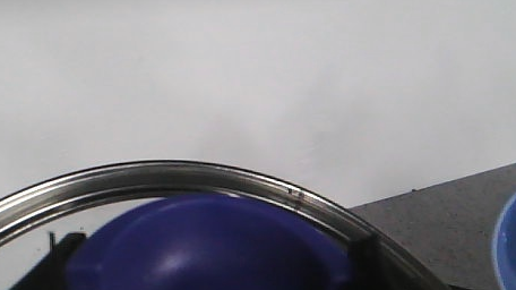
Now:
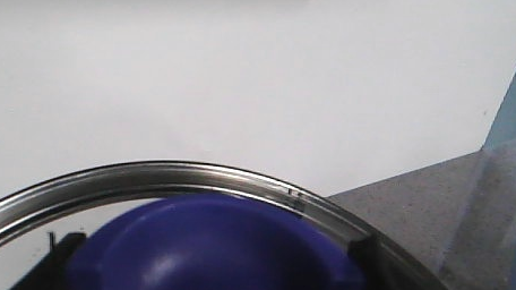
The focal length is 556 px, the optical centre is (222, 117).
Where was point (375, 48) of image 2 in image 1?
[510, 20]
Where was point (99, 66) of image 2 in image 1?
[220, 48]
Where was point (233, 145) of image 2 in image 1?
[353, 126]
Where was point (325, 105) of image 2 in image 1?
[452, 84]
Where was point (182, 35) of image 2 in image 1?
[301, 14]
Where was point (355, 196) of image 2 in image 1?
[486, 182]
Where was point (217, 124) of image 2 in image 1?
[336, 104]
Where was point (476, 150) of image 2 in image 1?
out of view
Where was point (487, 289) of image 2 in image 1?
out of view
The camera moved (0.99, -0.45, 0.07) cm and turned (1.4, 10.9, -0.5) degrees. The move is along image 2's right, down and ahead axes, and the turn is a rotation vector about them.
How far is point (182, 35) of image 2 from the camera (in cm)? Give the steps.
In image 1: (301, 14)
Lens distortion: small
With the camera's turn undone = (301, 14) rotated by (-1.4, -10.9, 0.5) degrees = (195, 29)
Parallax in x = 195 - 182 = 13 px
Pixels from centre = 195 - 222 = -27 px
Depth = (focal length * move right - pixels from centre * move ahead) / parallax = (556 * 0.99 - (-27) * 0.07) / 13 = (550.44 - (-1.89)) / 13 = 552.33 / 13 = 42.5 cm
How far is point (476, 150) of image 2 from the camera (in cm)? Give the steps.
In image 1: out of view, so can't triangulate
Depth by eye ≈ 78.4 cm
